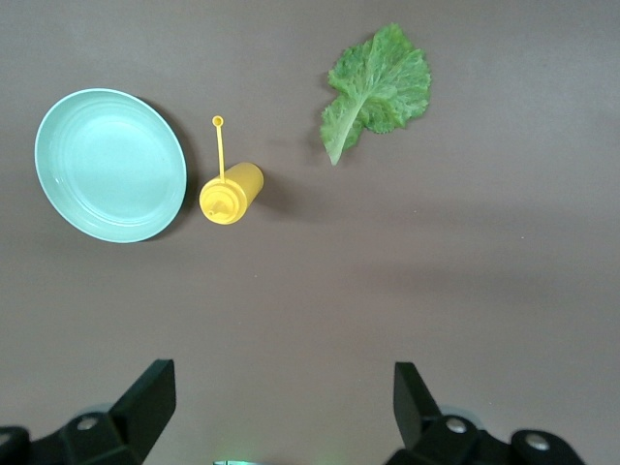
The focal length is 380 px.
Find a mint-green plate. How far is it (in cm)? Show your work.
Location: (110, 162)
Endpoints: (52, 107), (169, 223)
Apparent size = sqrt((169 - 52)**2 + (223 - 107)**2) = 165 px
Physical size ~ 20.0 cm
Depth = focal length * physical size / apparent size = 380 * 20.0 / 165 = 46.1 cm
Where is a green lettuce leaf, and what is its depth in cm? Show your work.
Location: (380, 77)
Endpoints: (323, 116), (424, 60)
Apparent size = sqrt((424 - 323)**2 + (116 - 60)**2) = 115 px
Physical size ~ 13.9 cm
Depth = focal length * physical size / apparent size = 380 * 13.9 / 115 = 45.9 cm
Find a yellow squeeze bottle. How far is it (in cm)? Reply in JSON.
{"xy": [227, 196], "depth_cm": 36.1}
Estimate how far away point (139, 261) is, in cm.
54.7
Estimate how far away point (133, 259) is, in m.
0.547
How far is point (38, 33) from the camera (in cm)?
46.3
